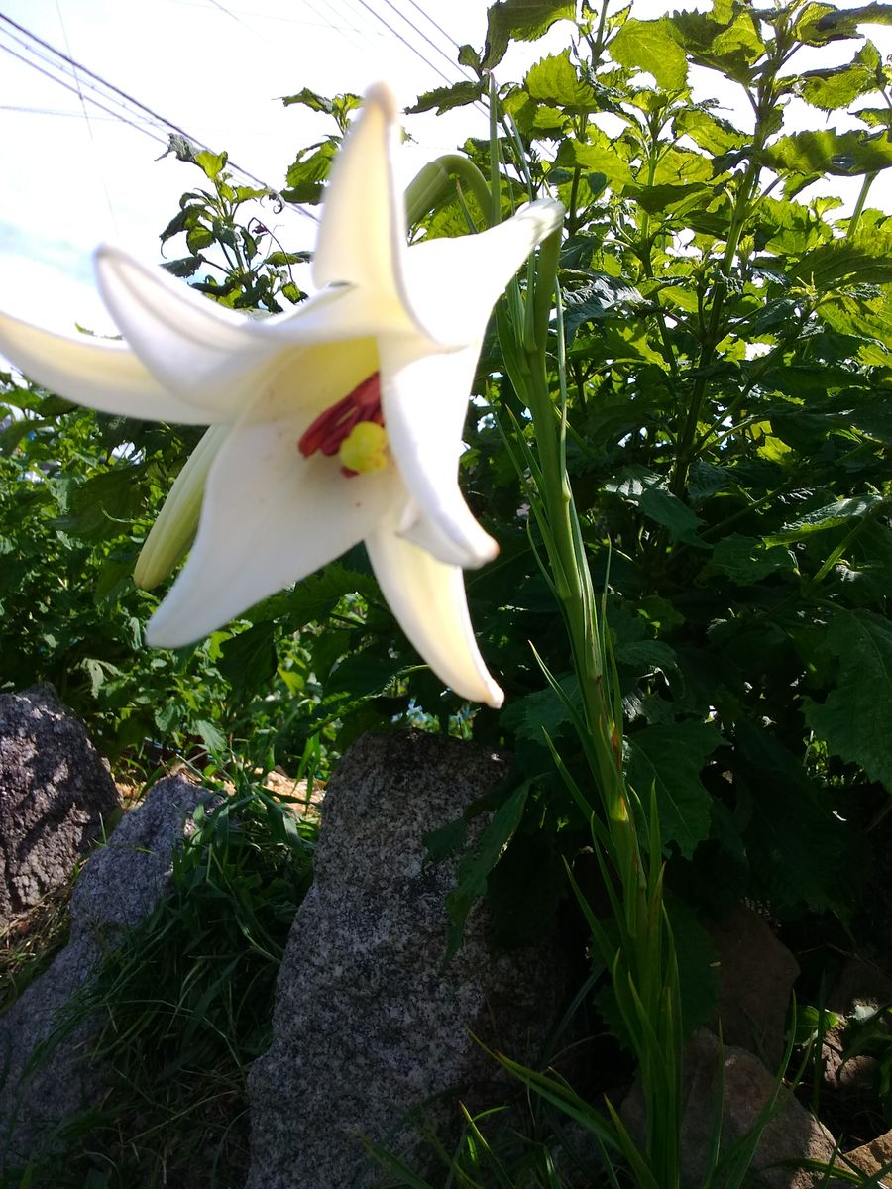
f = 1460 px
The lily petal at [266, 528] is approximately four centimetres in width.
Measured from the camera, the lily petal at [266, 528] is forty-one centimetres away.
